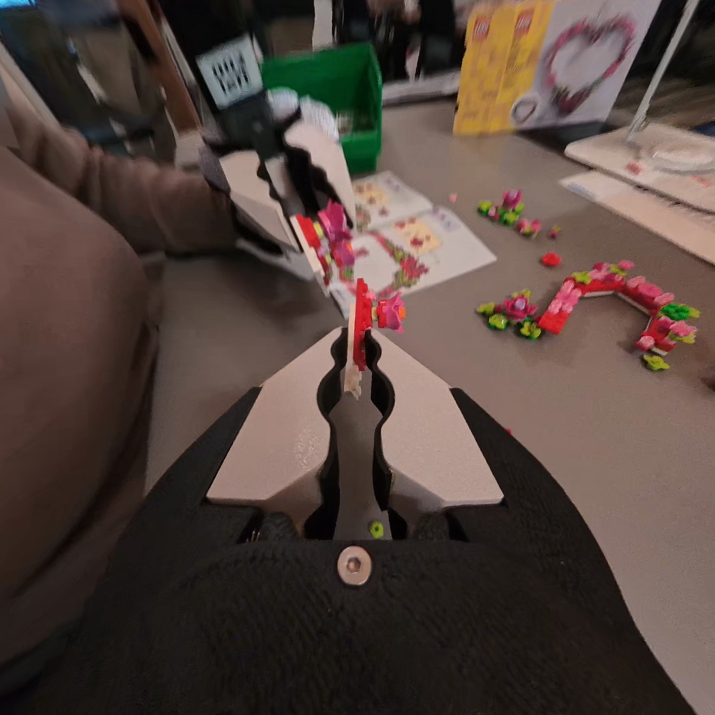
the point at (195, 469) depth ... 0.07 metres
more remote of the shorter red strip at pixel (361, 313) and the worktop at pixel (542, 425) ... the worktop
foreground pick, the point at (154, 91) vs the point at (21, 4) ... the point at (154, 91)
the point at (438, 194) camera distance ... 0.40 metres
distance the point at (445, 85) to the point at (195, 469) ... 0.87 metres
camera depth of the point at (231, 631) ... 0.04 metres
